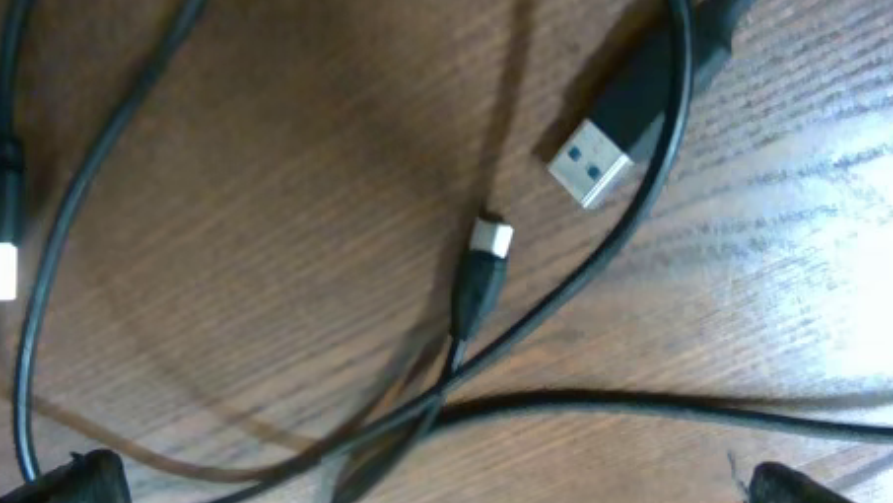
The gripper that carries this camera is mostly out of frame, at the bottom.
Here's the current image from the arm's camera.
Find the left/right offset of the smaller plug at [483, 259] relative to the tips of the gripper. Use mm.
The arm's lateral step to align the jaws with the smaller plug at [483, 259] is 9 mm right.
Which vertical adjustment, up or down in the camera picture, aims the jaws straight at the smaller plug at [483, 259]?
In the wrist camera frame, the gripper points at the smaller plug at [483, 259] by going up.
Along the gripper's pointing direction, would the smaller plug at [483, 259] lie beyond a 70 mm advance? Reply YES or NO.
NO
